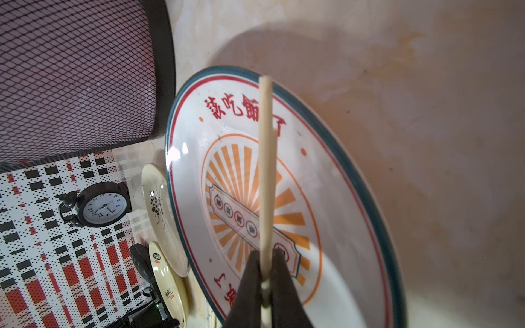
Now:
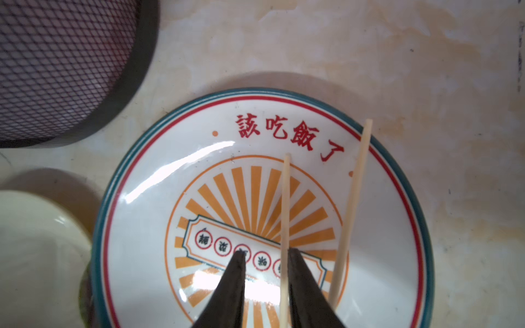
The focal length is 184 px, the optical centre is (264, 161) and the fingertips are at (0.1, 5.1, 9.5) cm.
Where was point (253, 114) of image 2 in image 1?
[211, 96]
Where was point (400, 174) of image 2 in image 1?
[340, 154]
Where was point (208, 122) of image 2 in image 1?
[192, 111]
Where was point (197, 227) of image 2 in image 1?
[214, 193]
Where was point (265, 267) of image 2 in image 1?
[254, 234]
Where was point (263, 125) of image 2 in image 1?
[223, 105]
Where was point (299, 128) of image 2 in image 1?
[245, 102]
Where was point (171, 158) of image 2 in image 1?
[188, 142]
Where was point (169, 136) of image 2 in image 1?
[178, 127]
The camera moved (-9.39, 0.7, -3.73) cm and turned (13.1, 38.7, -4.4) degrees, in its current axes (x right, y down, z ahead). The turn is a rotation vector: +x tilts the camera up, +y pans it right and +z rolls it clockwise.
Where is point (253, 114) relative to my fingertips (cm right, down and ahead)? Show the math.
In image 1: (211, 96)
Lens distortion: small
Without the rotation = (211, 96) rotated by (-13.1, -38.7, 4.4) degrees = (27, 105)
Shift in x = 27 − 253 = -226 px
Pixels from centre = 27 − 264 = -237 px
Depth = (focal length × move right − pixels from centre × move ahead) ÷ shift = (184 × (-9.39) − (-237) × (-3.73)) ÷ (-226) = (-1727.76 − 884.01) ÷ (-226) = -2611.77 ÷ (-226) = 11.6 cm
Right of the camera = (x − centre x) × depth ÷ focal length = (253 − 264) × 11.6 ÷ 184 = -0.7 cm
Down from the camera = (y − centre y) × depth ÷ focal length = (114 − 161) × 11.6 ÷ 184 = -3.0 cm
Offset = (right, down, depth) − fingertips = (-0.7, -3.0, 11.6) − (0.1, 5.1, 9.5) = (-0.8, -8.1, 2.1) cm
Between the fingers? no
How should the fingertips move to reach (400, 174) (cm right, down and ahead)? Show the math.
In image 1: (340, 154)
Lens distortion: small
Without the rotation = (340, 154) rotated by (-13.1, -38.7, 4.4) degrees = (209, 198)
Shift in x = 209 − 400 = -191 px
Pixels from centre = 209 − 264 = -55 px
Depth = (focal length × move right − pixels from centre × move ahead) ÷ shift = (184 × (-9.39) − (-55) × (-3.73)) ÷ (-191) = (-1727.76 − 205.15) ÷ (-191) = -1932.91 ÷ (-191) = 10.1 cm
Right of the camera = (x − centre x) × depth ÷ focal length = (400 − 264) × 10.1 ÷ 184 = 7.5 cm
Down from the camera = (y − centre y) × depth ÷ focal length = (174 − 161) × 10.1 ÷ 184 = 0.7 cm
Offset = (right, down, depth) − fingertips = (7.5, 0.7, 10.1) − (0.1, 5.1, 9.5) = (7.4, -4.4, 0.6) cm
Between the fingers? no
